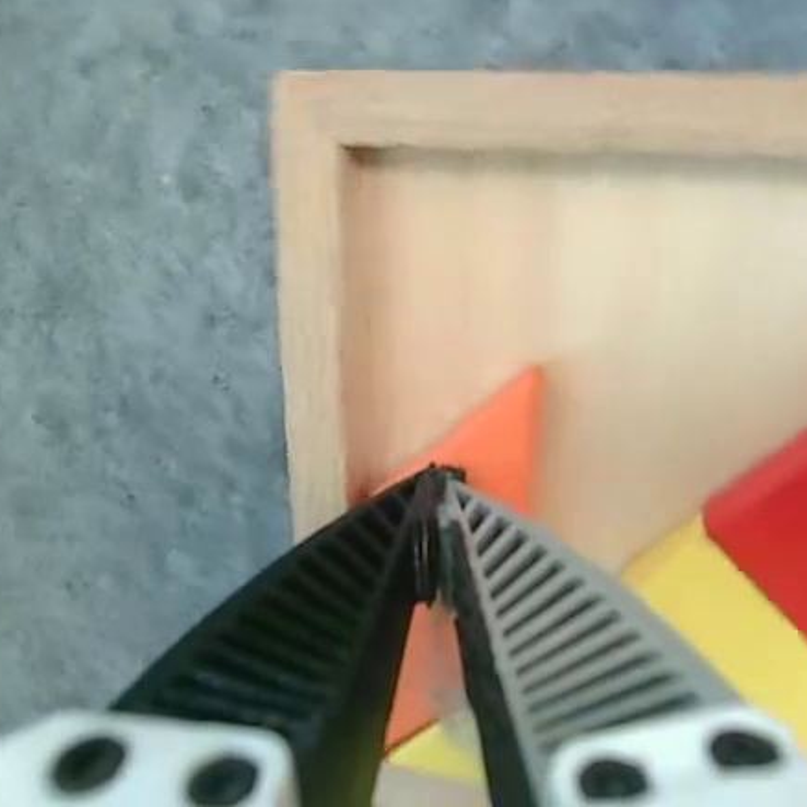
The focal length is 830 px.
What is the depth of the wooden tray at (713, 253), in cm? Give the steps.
Actual size ≈ 6.4 cm
Opposite edges: (666, 530), (669, 76)
Size in pixels = √((669 − 666)² + (530 − 76)²) = 454 px
Distance from the camera = focal length × actual size ÷ size in pixels = 830 × 6.4 ÷ 454 = 11.7 cm
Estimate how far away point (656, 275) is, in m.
0.11
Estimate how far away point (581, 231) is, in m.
0.12
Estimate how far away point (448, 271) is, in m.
0.12
